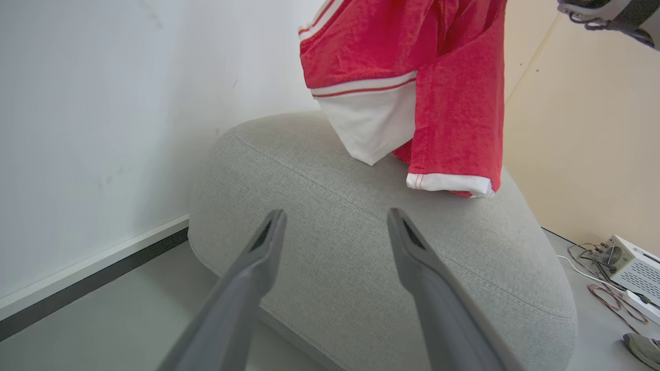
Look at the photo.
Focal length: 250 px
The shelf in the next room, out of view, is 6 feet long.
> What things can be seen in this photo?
There is a red and white cloth item, a rounded grey seat, two gripper fingers, pale walls, a grey floor, some cables and a pale box with vents.
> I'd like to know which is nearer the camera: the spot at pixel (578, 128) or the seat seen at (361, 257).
seat seen at (361, 257)
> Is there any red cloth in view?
Yes, there is red cloth with white trim near the top.
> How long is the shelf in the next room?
6 feet
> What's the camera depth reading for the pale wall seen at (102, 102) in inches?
12.3
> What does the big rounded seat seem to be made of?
It seems to be covered in woven fabric.
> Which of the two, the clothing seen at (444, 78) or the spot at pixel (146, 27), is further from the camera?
spot at pixel (146, 27)
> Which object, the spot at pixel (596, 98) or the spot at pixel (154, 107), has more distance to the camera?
spot at pixel (596, 98)
